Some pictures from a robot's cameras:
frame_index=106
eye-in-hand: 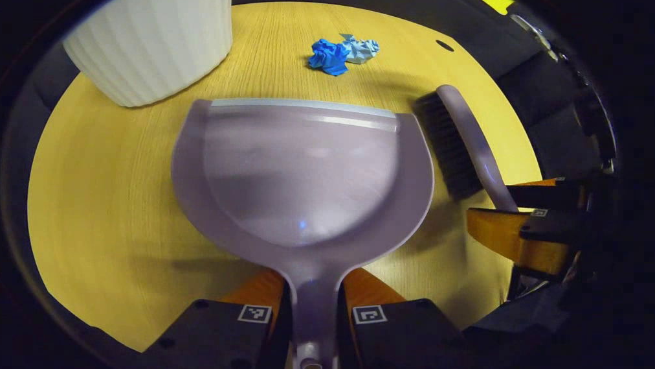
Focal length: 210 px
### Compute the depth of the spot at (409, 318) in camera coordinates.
roughly 63 mm

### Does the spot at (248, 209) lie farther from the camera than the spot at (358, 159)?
nope

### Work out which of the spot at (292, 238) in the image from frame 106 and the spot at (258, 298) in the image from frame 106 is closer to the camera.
the spot at (258, 298) in the image from frame 106

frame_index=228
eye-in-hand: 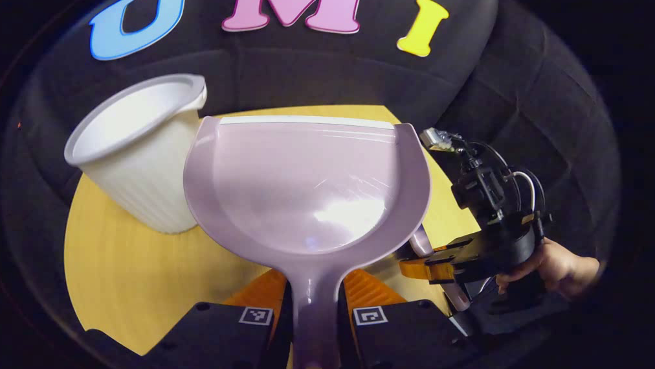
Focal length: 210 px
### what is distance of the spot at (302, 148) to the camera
roughly 159 mm

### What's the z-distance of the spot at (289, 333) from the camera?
roughly 77 mm

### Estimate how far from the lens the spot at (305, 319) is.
roughly 90 mm

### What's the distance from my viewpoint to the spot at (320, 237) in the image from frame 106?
roughly 145 mm

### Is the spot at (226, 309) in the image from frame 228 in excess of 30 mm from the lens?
yep

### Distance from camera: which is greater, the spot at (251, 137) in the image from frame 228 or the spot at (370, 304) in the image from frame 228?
the spot at (251, 137) in the image from frame 228

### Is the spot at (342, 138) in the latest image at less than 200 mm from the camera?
yep

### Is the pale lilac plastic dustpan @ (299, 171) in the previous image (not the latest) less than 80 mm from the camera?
nope

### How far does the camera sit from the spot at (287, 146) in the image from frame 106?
roughly 157 mm

